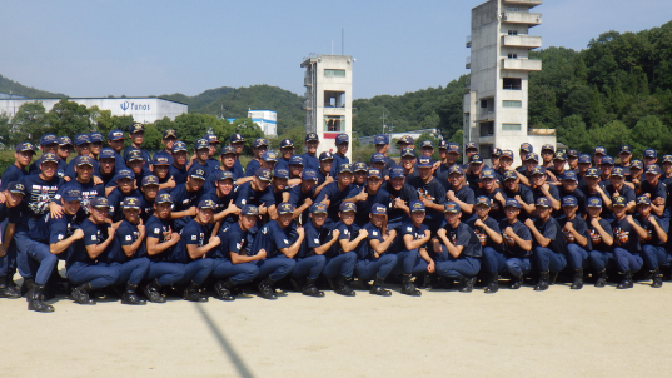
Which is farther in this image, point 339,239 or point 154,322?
point 339,239

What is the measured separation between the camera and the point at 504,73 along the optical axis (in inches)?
2615

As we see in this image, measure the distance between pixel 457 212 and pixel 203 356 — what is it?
455 cm

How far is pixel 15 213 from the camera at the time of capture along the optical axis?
811cm

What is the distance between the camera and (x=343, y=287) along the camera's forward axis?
8.97 metres

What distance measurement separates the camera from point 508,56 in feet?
217

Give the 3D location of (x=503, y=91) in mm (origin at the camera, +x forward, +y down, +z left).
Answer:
(66330, -10602, -18340)

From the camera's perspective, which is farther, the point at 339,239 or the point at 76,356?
the point at 339,239

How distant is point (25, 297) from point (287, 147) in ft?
14.7

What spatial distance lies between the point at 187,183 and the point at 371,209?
275 cm

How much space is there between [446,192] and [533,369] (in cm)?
445

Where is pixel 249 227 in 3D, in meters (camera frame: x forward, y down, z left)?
(8.55, 0.53, 1.20)

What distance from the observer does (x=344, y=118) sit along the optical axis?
73.7 m

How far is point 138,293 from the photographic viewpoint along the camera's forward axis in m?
8.65

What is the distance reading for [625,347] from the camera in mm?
6270

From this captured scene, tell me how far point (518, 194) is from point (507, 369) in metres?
4.78

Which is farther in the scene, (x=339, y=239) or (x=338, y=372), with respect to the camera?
(x=339, y=239)

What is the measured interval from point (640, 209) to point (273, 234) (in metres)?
5.87

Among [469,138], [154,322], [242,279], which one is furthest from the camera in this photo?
[469,138]

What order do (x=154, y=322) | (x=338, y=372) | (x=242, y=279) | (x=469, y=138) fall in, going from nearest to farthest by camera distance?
(x=338, y=372) → (x=154, y=322) → (x=242, y=279) → (x=469, y=138)

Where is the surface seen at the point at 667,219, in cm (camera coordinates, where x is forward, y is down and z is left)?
(1004, 51, -555)

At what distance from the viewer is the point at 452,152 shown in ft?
33.9

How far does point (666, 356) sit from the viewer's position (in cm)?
595
